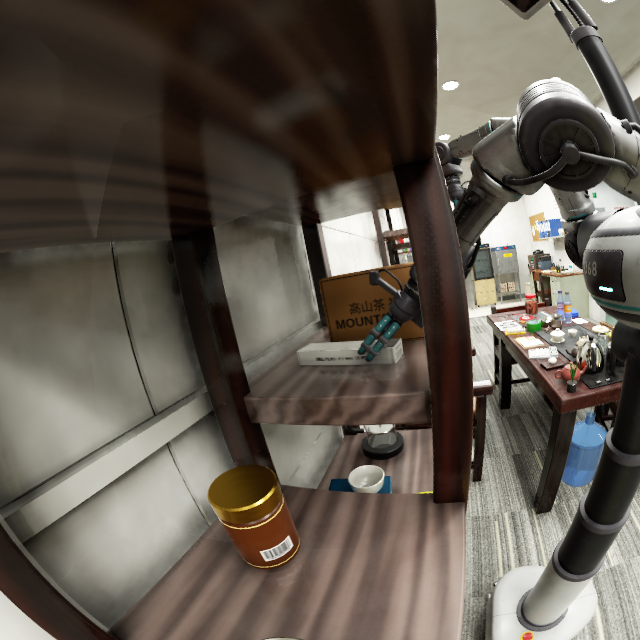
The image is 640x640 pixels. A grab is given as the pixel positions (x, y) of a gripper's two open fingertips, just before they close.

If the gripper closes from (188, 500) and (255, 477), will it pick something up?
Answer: No

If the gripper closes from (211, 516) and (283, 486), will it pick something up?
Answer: Yes

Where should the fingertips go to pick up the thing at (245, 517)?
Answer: [[212, 519], [287, 491]]

